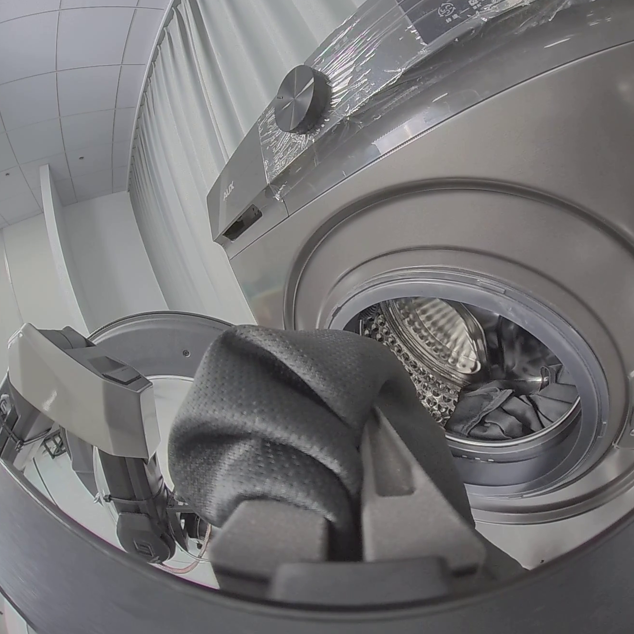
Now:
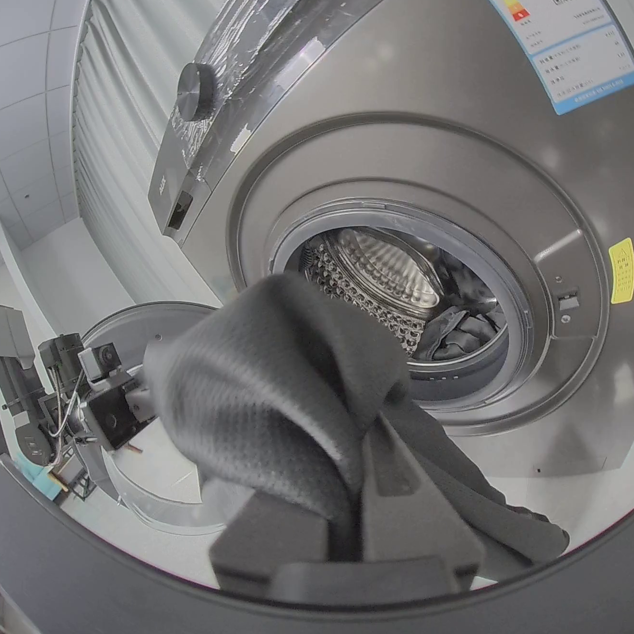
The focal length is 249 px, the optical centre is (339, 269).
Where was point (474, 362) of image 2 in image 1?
[516, 451]
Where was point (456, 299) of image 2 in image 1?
[498, 371]
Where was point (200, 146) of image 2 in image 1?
[291, 162]
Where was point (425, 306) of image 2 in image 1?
[463, 371]
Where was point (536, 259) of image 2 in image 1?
[632, 373]
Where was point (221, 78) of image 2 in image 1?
[339, 93]
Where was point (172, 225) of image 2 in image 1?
[228, 234]
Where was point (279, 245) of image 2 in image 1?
[353, 295]
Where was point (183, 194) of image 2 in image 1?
[252, 208]
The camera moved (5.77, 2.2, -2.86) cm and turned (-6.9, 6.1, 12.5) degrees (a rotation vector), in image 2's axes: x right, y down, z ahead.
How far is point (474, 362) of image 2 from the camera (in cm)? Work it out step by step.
Match in image 1: (516, 451)
Lens distortion: too large to triangulate
Estimated depth ≈ 32.2 cm
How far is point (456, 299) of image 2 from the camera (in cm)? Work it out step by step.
Match in image 1: (498, 371)
Lens distortion: too large to triangulate
Estimated depth ≈ 55.1 cm
